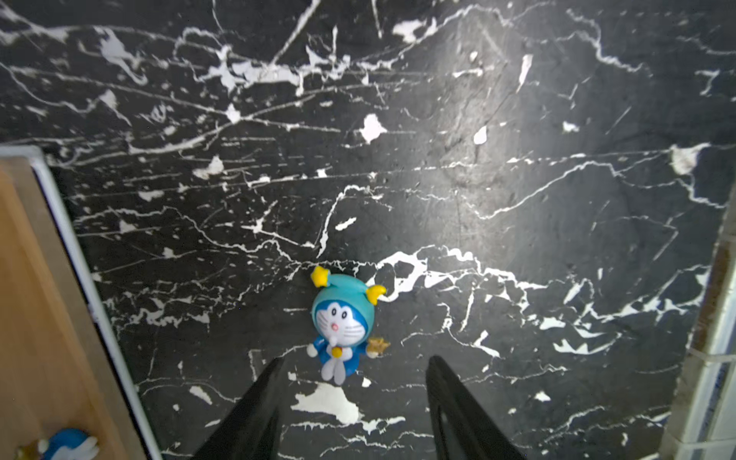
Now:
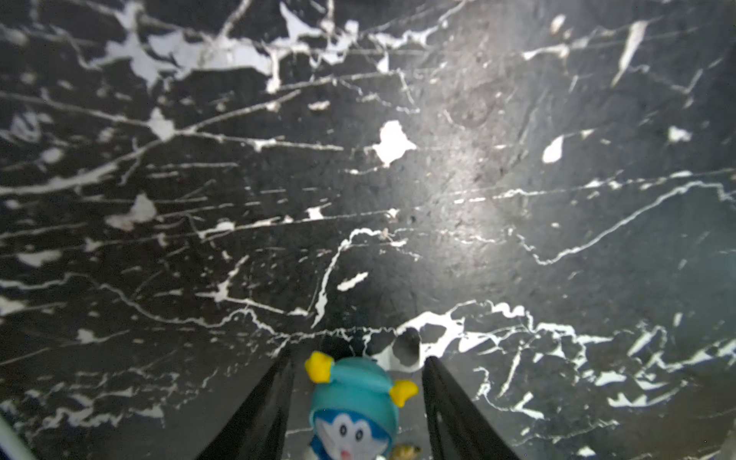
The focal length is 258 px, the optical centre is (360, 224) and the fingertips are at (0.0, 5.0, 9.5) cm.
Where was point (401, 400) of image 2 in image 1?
[374, 298]
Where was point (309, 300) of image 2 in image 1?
[316, 236]
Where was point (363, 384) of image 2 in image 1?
[348, 286]
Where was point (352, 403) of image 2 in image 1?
[341, 296]
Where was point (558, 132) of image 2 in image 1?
[482, 123]
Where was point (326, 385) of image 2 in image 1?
[324, 288]
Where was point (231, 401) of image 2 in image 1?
[257, 314]
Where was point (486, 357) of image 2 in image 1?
[447, 294]
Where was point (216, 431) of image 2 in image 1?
[244, 339]
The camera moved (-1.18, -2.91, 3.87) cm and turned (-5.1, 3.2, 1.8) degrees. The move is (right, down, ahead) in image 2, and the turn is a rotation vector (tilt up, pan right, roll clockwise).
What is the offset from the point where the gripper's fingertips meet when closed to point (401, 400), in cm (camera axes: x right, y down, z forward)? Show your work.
Match in image 1: (374, 298)
Lens distortion: small
Corrected for the turn = (374, 298) rotated by (5.1, -3.2, -1.8) degrees = (361, 273)
Shift in y = 273 - 400 = -127 px
Pixels from centre = 273 - 224 = 49 px
Depth = (focal length · move down - pixels from centre · move ahead) / shift = (258 · (-2.91) - 49 · 3.87) / (-127) = (-750.78 - 189.63) / (-127) = -940.41 / (-127) = 7.4 cm
Right of the camera ≈ 1.2 cm
Down from the camera ≈ 4.8 cm
From the fingertips = (right, down, depth) - fingertips = (1.2, 4.8, 7.4) - (0.0, 5.0, 9.5) = (1.2, -0.2, -2.1) cm
Would closing now pinch that exact spot? maybe
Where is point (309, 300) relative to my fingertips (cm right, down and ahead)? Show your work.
Match in image 1: (316, 236)
Lens distortion: small
Corrected for the turn = (316, 236) rotated by (5.1, -3.2, -1.8) degrees = (301, 215)
Shift in y = 215 - 300 = -85 px
Pixels from centre = 215 - 224 = -9 px
Depth = (focal length · move down - pixels from centre · move ahead) / shift = (258 · (-2.91) - (-9) · 3.87) / (-85) = (-750.78 - (-34.83)) / (-85) = -715.95 / (-85) = 8.4 cm
Right of the camera ≈ -1.6 cm
Down from the camera ≈ 2.3 cm
From the fingertips = (right, down, depth) - fingertips = (-1.6, 2.3, 8.4) - (0.0, 5.0, 9.5) = (-1.6, -2.7, -1.1) cm
Would closing now pinch that exact spot? no
